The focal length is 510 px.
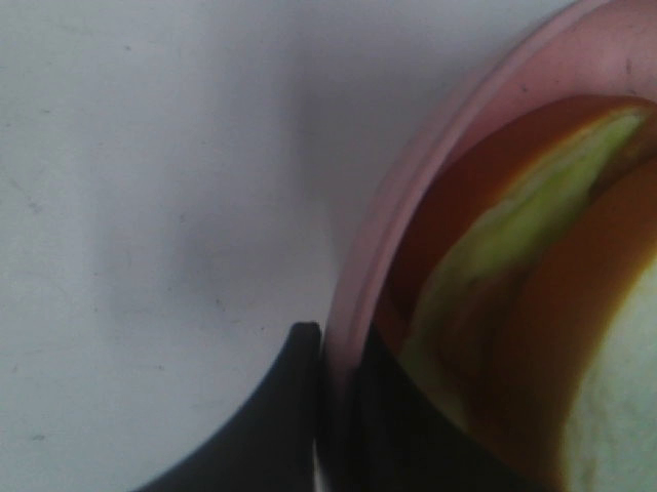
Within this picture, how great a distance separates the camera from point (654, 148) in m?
0.118

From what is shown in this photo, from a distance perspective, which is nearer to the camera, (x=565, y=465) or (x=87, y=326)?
(x=565, y=465)

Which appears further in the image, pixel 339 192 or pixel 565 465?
pixel 339 192

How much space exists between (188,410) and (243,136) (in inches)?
4.19

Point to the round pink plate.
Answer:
(412, 194)

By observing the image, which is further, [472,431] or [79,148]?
[79,148]

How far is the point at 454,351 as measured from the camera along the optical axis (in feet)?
0.382

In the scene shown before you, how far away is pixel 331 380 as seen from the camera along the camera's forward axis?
0.100m

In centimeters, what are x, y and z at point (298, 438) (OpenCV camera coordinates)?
(-0.4, 3.0, 7.2)

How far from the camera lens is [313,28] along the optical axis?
0.650 ft

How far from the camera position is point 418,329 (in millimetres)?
118

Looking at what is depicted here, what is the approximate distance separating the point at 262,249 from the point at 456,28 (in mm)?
123

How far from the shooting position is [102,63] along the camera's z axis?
6.99 inches

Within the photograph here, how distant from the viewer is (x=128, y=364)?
0.189 m

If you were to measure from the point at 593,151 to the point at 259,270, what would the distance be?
125 mm

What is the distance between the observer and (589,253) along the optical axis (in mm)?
106

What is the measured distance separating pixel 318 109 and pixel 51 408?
146 mm

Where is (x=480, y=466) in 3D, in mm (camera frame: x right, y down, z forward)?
(19, 30, 64)
